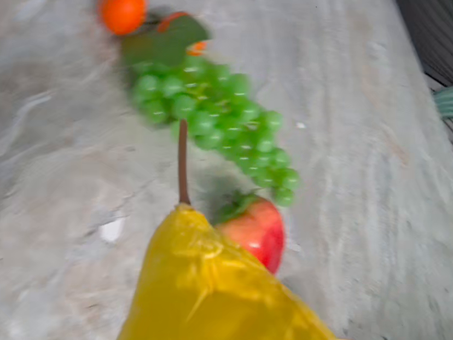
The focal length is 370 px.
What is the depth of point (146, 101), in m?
0.300
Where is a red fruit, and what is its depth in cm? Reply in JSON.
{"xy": [253, 223], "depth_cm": 29.4}
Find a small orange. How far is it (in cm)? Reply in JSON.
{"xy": [121, 1], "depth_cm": 30.1}
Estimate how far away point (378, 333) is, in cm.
39.6
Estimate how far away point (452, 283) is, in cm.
48.4
